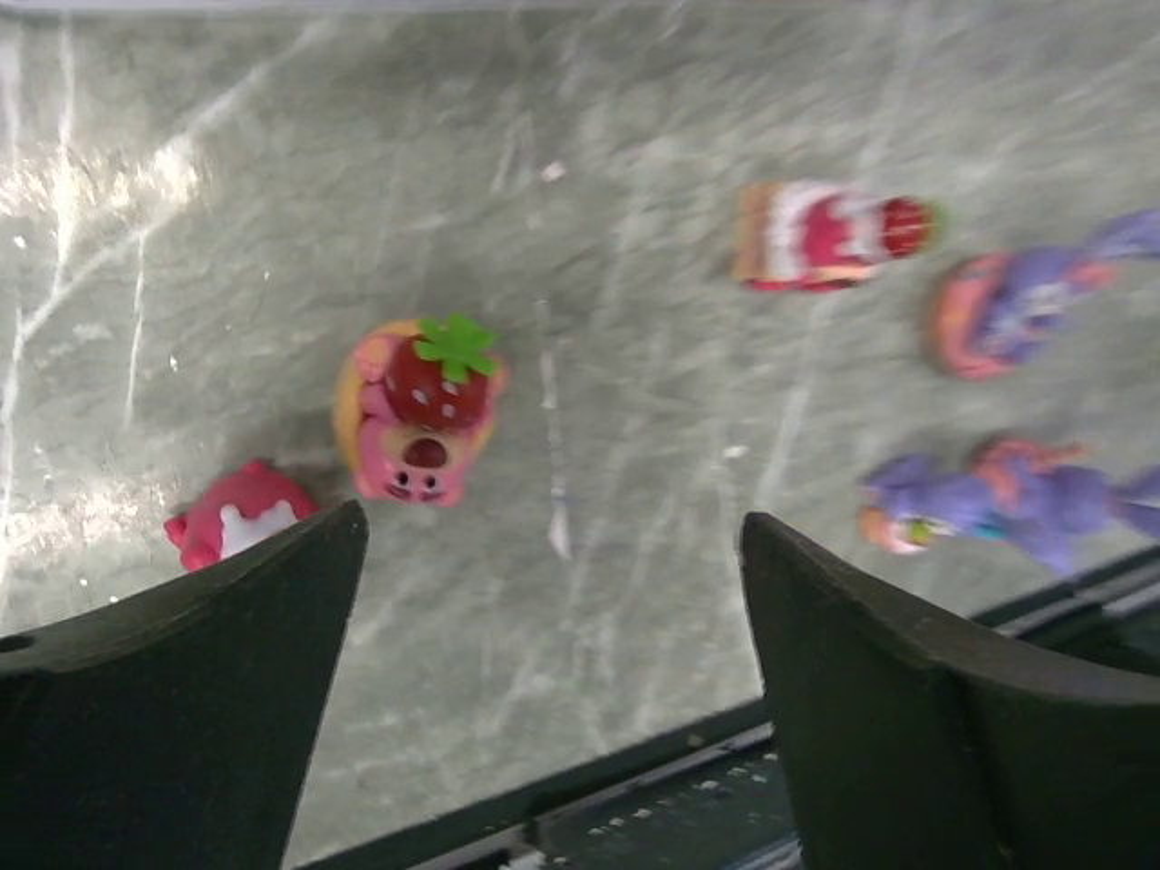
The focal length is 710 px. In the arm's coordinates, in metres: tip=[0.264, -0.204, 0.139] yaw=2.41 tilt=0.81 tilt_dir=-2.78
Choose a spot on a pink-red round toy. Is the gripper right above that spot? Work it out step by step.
Pink-red round toy: pixel (421, 381)
Going straight down, the gripper lands at: (444, 449)
Gap right in the image ≈ -0.009 m
Gap up in the image ≈ 0.022 m
Image right, in the arm's axes = (cos(yaw), sin(yaw)) = (cos(2.41), sin(2.41)) = (-0.744, 0.668)
Image up, in the arm's axes = (-sin(yaw), cos(yaw)) = (-0.668, -0.744)
Move = gap right × image right + gap up × image up = -0.009 × (-0.744, 0.668) + 0.022 × (-0.668, -0.744) = (-0.008, -0.022) m
Target = tip + move = (0.264, -0.204) + (-0.008, -0.022) = (0.256, -0.226) m
Distance to move = √((-0.008)² + (-0.022)²) = 0.023 m
Lined up (within 0.02 m)? 0.023 ≥ 0.02, so no
